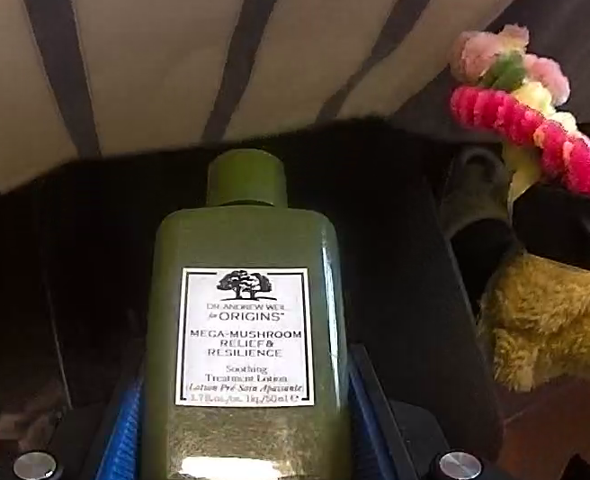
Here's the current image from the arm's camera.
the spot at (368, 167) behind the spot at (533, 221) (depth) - 14.0 cm
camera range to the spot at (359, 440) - 9.2 cm
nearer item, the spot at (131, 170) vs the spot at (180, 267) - the spot at (180, 267)
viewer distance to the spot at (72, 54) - 12.5 cm
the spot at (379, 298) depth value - 25.3 cm
